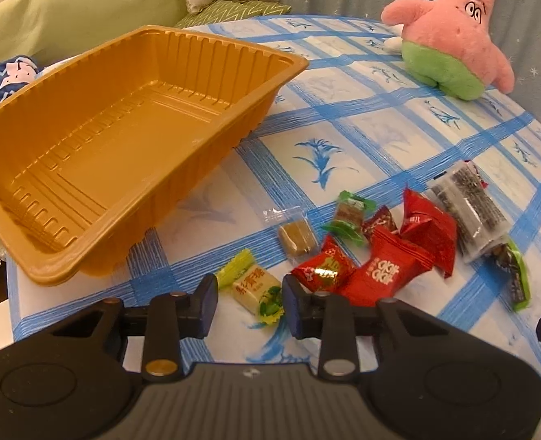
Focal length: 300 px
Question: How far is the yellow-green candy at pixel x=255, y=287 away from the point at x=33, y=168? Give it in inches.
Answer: 9.1 inches.

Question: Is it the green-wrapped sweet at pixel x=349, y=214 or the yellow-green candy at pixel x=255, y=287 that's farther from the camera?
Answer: The green-wrapped sweet.

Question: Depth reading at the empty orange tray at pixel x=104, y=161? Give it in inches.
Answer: 9.1 inches.

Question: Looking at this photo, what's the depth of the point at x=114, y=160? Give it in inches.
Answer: 9.2 inches.

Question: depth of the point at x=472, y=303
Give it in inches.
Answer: 7.2 inches.

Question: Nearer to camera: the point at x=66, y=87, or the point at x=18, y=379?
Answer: The point at x=18, y=379.

